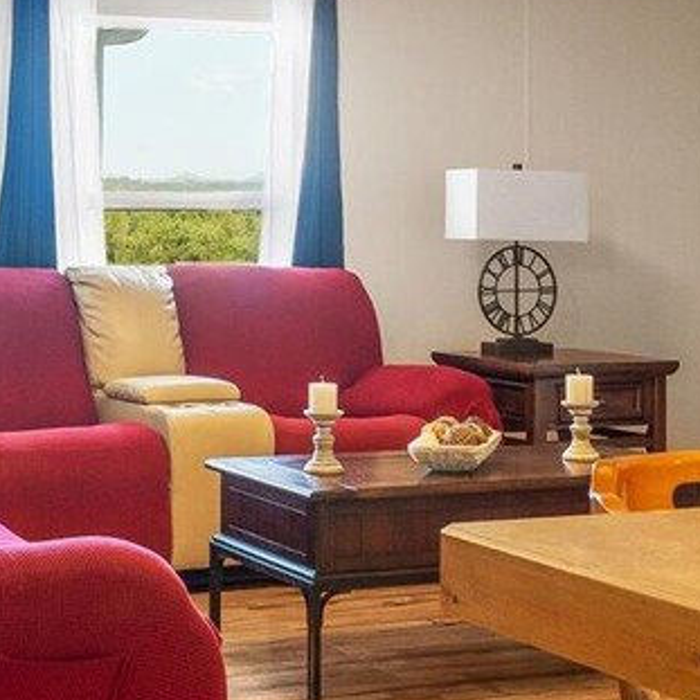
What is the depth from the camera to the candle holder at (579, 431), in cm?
534.0
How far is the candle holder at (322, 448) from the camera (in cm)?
507.4
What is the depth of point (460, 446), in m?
5.055
